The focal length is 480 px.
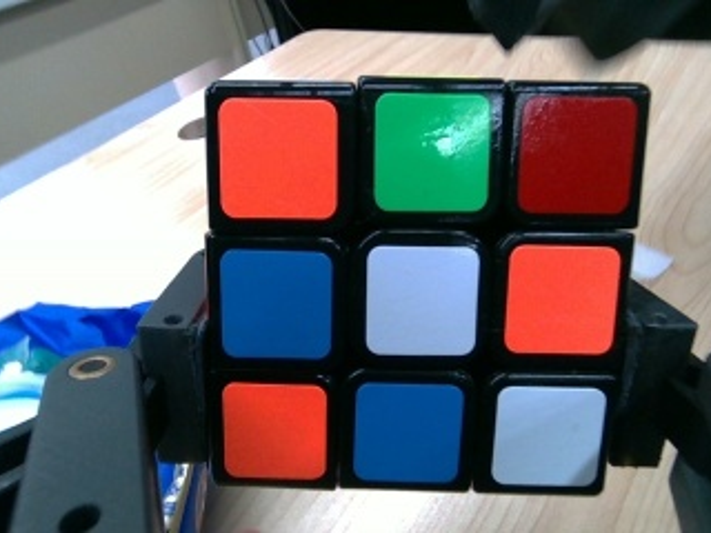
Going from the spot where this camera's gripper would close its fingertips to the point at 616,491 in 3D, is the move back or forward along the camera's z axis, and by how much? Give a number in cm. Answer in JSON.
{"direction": "forward", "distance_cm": 4.6}

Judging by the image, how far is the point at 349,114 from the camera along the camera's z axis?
6.8 centimetres

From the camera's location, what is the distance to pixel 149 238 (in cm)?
31.6

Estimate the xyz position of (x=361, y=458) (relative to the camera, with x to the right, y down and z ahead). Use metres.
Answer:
(0.001, 0.030, 0.075)

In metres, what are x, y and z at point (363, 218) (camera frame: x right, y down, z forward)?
(0.001, -0.007, 0.070)

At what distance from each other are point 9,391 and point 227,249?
151mm

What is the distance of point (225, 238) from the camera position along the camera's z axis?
0.07 metres

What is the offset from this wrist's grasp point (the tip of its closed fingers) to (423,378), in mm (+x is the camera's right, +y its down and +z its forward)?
(4, 11, -40)

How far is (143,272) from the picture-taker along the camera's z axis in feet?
0.95

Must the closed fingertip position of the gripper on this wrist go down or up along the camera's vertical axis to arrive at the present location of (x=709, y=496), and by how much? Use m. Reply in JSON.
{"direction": "down", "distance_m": 0.024}

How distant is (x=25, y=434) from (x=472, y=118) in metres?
0.08

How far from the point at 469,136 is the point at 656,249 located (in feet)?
0.69

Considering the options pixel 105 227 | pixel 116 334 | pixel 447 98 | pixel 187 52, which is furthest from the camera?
pixel 187 52

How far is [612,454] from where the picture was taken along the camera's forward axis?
77mm

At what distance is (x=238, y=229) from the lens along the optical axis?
2.78 inches

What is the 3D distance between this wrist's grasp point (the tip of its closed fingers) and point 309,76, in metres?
0.43

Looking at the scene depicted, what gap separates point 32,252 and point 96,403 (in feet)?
1.09

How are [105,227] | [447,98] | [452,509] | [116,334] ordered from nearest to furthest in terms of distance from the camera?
1. [447,98]
2. [452,509]
3. [116,334]
4. [105,227]

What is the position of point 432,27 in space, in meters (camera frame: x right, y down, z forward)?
(0.177, -0.554, 1.118)

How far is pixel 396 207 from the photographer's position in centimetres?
7.0

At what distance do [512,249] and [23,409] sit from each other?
0.577ft

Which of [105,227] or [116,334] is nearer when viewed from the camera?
[116,334]

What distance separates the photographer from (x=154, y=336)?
0.232 ft

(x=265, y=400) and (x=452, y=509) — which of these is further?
(x=452, y=509)

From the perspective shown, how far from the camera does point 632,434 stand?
0.08 meters

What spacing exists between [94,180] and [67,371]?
0.39 meters

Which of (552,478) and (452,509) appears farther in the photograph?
(452,509)
